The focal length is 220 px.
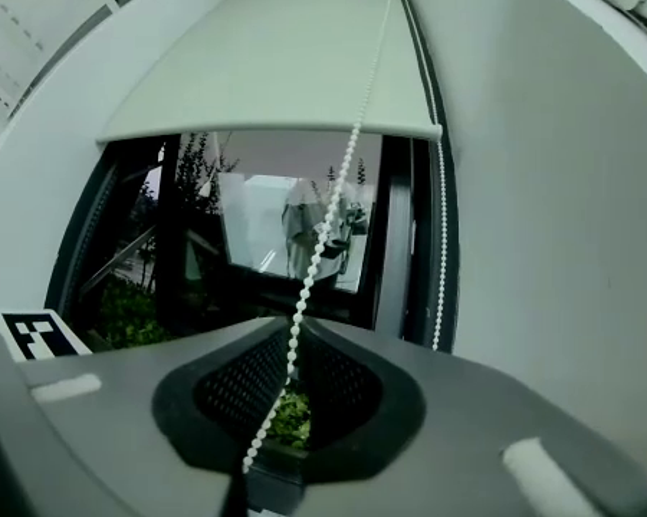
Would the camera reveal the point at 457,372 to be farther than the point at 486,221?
No

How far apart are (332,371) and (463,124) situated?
29.6cm

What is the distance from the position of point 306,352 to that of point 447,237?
0.681ft

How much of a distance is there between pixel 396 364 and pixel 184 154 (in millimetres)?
715

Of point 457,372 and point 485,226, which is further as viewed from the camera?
point 485,226

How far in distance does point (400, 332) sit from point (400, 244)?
10.8cm

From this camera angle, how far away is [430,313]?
223mm

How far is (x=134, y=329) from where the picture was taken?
2.087 feet

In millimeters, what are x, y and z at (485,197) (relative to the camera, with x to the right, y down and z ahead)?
(159, -53, 184)

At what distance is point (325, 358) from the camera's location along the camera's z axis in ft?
0.297

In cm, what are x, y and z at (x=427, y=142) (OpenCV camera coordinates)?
(14.9, -15.3, 26.1)

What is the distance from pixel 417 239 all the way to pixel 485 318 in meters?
0.134

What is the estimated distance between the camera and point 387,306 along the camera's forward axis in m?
0.268

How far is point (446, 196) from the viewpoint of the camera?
24.2 cm

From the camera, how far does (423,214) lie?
26.7cm

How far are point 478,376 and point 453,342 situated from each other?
0.194 metres

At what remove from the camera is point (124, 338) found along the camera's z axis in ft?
1.865

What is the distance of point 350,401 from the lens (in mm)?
78

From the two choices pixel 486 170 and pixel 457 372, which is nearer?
pixel 457 372

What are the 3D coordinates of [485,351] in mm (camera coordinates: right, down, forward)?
(134, 81, 161)

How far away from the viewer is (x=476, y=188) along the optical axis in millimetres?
199
